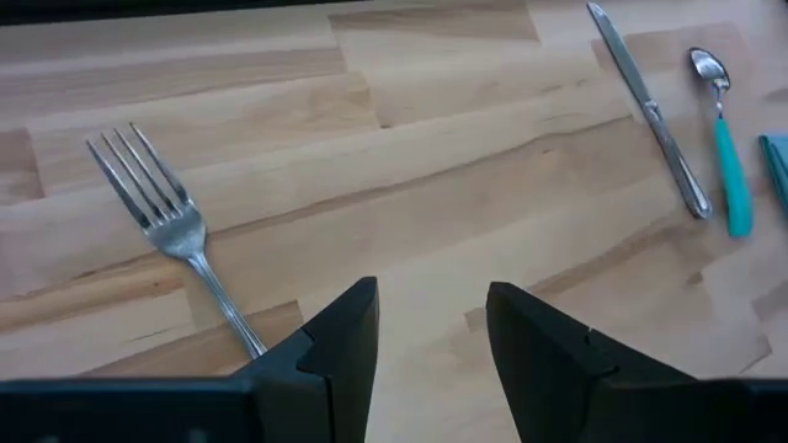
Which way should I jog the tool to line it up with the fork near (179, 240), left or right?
left
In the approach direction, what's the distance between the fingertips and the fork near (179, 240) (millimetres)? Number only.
105
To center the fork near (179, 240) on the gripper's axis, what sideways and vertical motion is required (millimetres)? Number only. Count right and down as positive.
(-130, 26)
